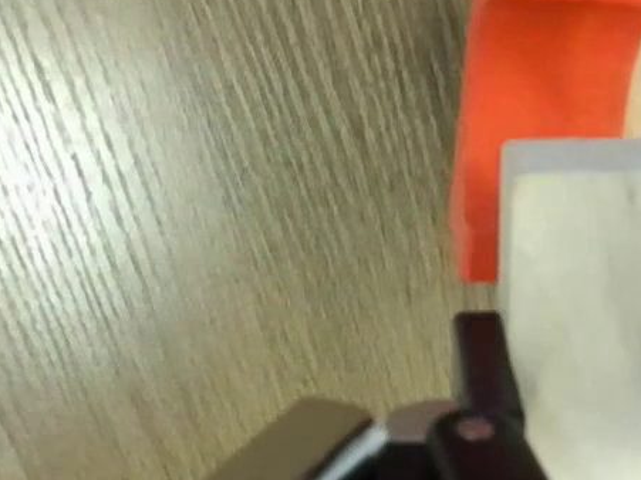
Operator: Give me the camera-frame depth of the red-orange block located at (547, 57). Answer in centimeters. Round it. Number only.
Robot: 18
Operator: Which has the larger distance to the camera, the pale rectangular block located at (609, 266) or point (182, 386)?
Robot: point (182, 386)
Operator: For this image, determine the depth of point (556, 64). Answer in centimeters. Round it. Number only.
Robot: 18
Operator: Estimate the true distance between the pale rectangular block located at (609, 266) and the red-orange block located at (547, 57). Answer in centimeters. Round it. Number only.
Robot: 4
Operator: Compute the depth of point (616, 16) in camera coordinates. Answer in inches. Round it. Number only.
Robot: 7
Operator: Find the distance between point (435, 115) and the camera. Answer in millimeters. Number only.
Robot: 259
